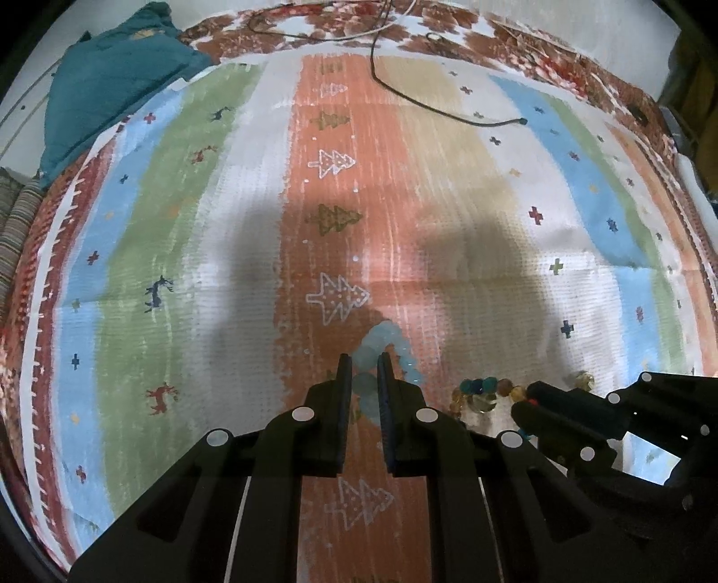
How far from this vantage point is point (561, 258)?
20.3 cm

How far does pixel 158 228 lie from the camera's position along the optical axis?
0.19m

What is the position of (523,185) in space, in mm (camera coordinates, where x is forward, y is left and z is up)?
(233, -163, 113)

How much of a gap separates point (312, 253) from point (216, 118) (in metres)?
0.24

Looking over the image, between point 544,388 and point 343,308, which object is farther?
point 343,308

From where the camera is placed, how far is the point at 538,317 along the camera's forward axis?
18.8 cm

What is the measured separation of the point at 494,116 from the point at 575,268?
22.5cm

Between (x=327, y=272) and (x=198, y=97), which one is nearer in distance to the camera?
(x=327, y=272)

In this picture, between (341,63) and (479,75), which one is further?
(479,75)

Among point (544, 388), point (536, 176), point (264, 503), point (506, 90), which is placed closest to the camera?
point (264, 503)

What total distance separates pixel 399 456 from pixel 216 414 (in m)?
0.14

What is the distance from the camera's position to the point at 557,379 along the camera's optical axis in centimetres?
17.3

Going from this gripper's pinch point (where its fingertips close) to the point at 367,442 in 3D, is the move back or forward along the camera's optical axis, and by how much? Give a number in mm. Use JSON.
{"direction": "forward", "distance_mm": 19}

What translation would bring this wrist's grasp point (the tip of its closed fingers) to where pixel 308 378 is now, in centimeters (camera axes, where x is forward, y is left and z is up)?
(3.2, 3.4, -1.6)

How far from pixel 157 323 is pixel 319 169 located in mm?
184

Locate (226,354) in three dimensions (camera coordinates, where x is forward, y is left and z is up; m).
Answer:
(0.163, 0.090, -0.038)

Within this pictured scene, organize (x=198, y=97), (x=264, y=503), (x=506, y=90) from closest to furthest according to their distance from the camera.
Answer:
(x=264, y=503), (x=198, y=97), (x=506, y=90)

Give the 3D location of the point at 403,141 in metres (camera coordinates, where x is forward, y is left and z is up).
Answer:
(0.241, -0.039, 0.154)

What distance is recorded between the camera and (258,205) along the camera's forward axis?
20.3 centimetres

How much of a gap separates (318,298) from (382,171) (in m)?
0.13

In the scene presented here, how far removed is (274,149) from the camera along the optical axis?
227 millimetres

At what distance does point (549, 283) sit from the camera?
19.7 cm

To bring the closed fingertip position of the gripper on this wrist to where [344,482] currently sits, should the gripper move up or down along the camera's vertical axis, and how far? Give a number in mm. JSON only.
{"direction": "down", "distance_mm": 76}

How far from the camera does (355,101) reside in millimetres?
260

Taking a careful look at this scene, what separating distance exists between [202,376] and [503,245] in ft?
0.81

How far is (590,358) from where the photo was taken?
0.578 feet

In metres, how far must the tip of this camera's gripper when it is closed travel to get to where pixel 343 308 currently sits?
0.06
